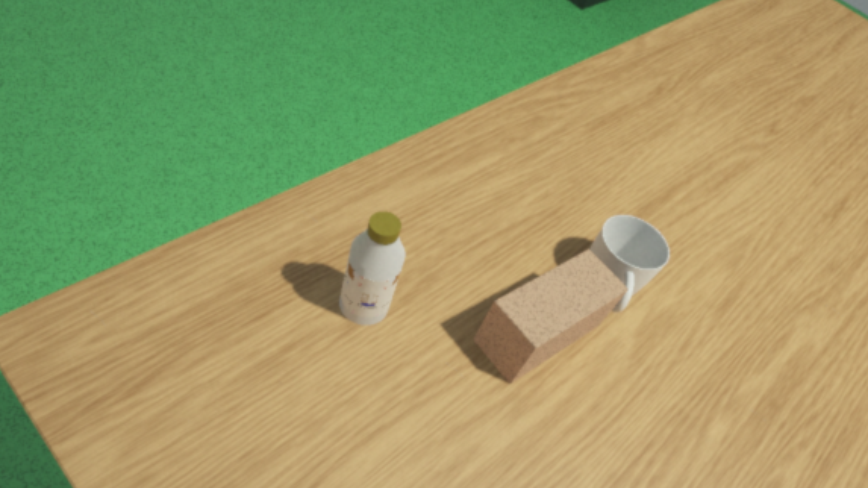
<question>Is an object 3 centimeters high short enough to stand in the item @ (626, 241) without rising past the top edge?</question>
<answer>Yep.</answer>
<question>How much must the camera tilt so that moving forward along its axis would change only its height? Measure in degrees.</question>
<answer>43°.</answer>
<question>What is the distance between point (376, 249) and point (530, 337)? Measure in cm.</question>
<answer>17 centimeters.</answer>
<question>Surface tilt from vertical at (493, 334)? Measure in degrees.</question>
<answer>0°.</answer>
